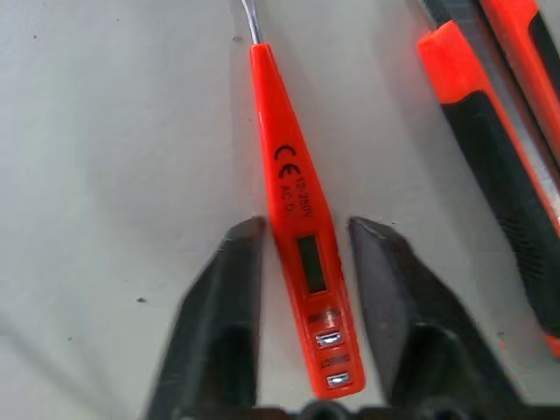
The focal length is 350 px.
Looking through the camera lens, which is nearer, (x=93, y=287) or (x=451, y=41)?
(x=451, y=41)

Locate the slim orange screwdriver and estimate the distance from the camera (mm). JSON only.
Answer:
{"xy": [297, 219], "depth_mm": 99}

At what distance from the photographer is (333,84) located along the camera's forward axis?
0.097m

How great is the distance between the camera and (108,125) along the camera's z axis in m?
0.097

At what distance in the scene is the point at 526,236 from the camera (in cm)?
9.3

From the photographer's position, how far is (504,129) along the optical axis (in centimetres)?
8.6

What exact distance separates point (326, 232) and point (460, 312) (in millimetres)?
42

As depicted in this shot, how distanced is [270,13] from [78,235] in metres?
0.085

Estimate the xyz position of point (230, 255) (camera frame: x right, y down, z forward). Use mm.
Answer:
(-12, 11, 85)

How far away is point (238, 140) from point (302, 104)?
2.1cm

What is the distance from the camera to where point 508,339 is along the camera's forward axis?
0.112 m

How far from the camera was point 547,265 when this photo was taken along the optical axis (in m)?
0.090

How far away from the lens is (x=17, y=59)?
0.092 m

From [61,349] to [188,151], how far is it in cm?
7.9

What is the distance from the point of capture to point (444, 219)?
106 mm

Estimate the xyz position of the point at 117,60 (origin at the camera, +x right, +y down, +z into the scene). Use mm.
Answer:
(-44, -41, 93)
